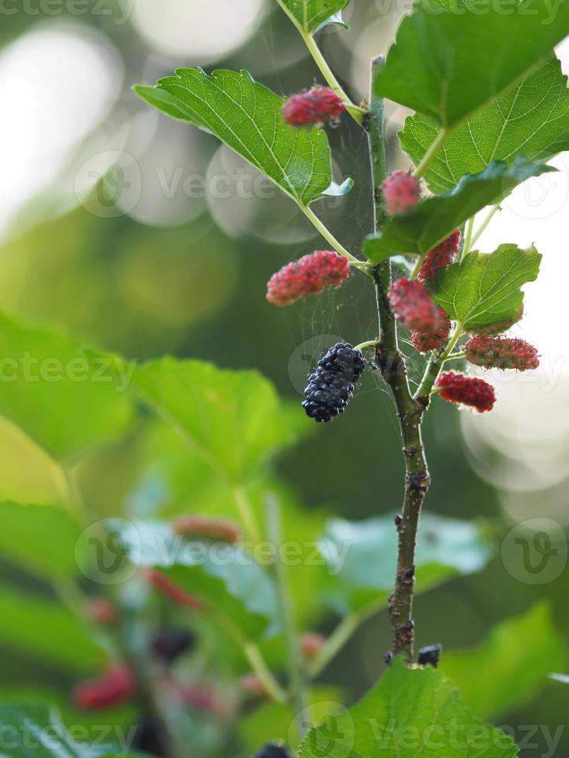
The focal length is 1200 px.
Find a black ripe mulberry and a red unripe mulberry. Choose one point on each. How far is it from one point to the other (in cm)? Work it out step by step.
Black ripe mulberry: at (333, 382), depth ≈ 35.0 cm
Red unripe mulberry: at (307, 277), depth ≈ 34.6 cm
Gap in the image plane ≈ 3.1 cm
Depth gap = 35.0 − 34.6 = 0.4 cm
Distance = √(gap in the image plane² + depth gap²) = √(3.1² + 0.4²) = 3.1 cm
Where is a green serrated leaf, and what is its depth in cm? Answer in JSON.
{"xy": [248, 127], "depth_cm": 37.0}
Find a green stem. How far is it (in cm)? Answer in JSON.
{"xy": [403, 406], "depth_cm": 33.8}
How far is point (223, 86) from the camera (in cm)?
36.9
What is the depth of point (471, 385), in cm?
35.5
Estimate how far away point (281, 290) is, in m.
0.350
